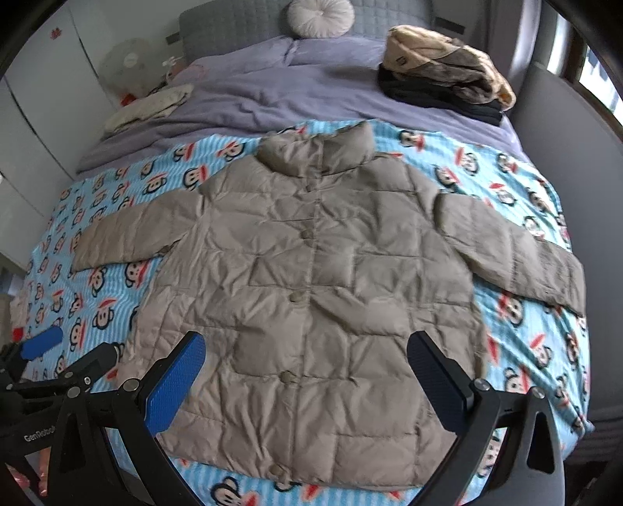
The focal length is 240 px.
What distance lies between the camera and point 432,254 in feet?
1.065

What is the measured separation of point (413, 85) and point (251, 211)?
64.4 cm

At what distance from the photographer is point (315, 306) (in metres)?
0.308

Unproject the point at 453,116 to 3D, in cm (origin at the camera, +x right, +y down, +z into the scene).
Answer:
(45.8, -46.0, 52.6)

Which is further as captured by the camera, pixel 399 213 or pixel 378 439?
pixel 399 213

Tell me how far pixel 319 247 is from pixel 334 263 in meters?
0.034

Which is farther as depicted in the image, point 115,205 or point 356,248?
point 115,205

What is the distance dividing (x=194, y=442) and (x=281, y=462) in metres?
0.118

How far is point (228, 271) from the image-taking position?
34.9 cm

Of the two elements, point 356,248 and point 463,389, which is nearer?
point 463,389

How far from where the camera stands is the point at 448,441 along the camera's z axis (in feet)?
0.656

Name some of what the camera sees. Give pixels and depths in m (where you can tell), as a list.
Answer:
- cream garment (152, 104): 0.658 m
- blue monkey-print blanket (518, 318)
- bed (272, 93): 0.633 m
- tan quilted jacket (311, 295): 0.316 m
- round pale cushion (319, 17)
- lilac duvet (249, 104): 0.611 m

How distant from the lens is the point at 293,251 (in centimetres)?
35.2

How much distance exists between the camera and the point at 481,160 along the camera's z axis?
1.445ft

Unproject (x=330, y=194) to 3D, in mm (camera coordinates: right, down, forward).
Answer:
(44, -125, 403)

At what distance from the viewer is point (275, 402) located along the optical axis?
0.250 metres

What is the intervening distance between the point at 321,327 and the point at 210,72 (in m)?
1.400

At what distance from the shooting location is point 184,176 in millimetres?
506
